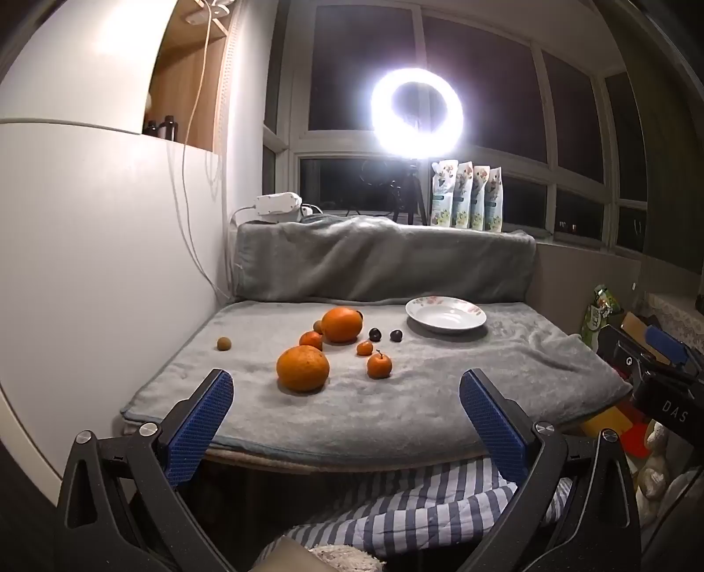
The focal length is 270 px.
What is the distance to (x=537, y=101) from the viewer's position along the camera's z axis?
1.107 m

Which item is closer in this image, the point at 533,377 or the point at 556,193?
the point at 533,377

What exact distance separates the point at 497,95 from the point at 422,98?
1067 mm

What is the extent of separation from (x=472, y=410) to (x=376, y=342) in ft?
1.332

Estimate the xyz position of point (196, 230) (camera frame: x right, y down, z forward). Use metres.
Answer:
(-0.326, -0.132, 0.508)

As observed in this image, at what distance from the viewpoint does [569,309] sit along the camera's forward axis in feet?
2.309

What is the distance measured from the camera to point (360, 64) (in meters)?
1.110

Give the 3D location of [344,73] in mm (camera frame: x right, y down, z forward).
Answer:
(-16, -1203, 1132)

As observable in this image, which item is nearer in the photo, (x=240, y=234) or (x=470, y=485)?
(x=470, y=485)

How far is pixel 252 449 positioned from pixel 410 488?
0.607ft

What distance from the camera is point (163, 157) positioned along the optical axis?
0.352 metres

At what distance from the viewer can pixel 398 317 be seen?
0.607 m

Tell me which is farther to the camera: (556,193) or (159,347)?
(556,193)

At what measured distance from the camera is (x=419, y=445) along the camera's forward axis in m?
0.264

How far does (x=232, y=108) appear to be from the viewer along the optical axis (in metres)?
0.563

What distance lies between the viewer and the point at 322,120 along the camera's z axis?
4.001 ft

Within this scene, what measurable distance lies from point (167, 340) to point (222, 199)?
15.37 inches

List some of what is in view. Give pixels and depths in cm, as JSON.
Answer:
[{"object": "empty plate", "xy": [445, 313], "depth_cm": 59.6}, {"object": "grey blanket", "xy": [395, 397], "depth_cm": 33.7}]
